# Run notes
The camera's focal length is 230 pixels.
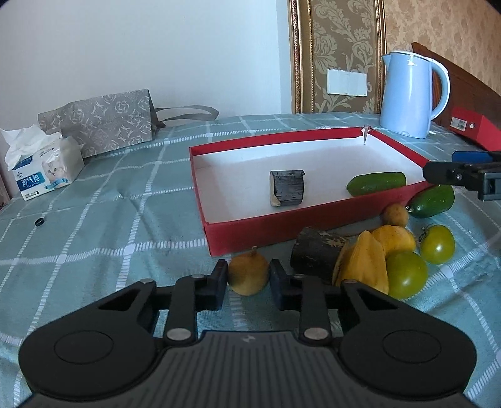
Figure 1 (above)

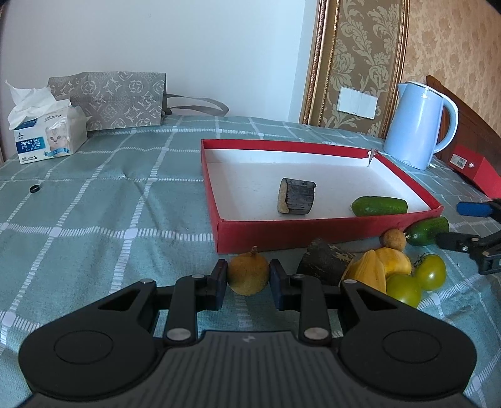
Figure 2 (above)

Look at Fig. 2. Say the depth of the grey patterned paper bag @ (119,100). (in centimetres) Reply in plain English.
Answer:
I'd estimate 40.0 cm.
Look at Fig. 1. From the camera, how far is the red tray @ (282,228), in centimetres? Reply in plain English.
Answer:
About 18.6 cm from the camera.
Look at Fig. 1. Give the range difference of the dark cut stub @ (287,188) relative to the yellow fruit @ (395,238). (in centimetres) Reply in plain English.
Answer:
By about 6.2 cm.
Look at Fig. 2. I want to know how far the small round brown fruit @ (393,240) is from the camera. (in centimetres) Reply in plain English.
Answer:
Depth: 20.4 cm.
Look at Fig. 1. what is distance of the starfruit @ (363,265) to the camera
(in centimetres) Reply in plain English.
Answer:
12.6 cm from the camera.
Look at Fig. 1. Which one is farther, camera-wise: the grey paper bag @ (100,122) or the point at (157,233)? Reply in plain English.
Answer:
Farther: the grey paper bag @ (100,122)
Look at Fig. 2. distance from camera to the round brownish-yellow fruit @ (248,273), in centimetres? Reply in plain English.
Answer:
About 13.8 cm.
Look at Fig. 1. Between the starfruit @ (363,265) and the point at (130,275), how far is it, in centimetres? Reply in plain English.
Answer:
Best guess: 17.4 cm.
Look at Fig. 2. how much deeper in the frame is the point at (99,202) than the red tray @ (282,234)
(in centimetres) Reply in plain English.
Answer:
Looks like 3.5 cm.
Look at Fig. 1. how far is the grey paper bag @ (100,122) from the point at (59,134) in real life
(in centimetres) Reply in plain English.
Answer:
Close to 11.4 cm.
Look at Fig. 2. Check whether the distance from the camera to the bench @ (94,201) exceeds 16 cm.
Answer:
Yes.
